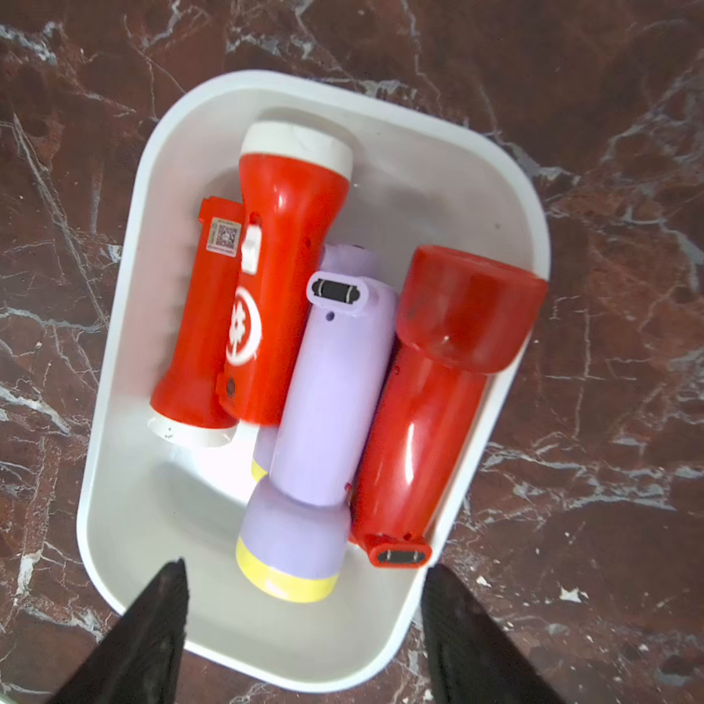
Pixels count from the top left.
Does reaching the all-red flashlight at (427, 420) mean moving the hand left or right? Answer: right
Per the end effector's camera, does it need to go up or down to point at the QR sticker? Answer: up
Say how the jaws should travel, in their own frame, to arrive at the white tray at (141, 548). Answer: left: 9.3cm, down: 10.7cm, forward: 9.3cm
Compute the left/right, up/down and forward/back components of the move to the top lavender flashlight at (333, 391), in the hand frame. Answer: right: 1.1cm, up: 0.6cm, forward: 7.1cm
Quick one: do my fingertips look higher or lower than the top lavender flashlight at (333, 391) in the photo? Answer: lower
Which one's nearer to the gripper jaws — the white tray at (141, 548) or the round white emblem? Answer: the round white emblem
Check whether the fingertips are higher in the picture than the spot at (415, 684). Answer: yes
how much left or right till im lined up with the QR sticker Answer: left: 3.9cm
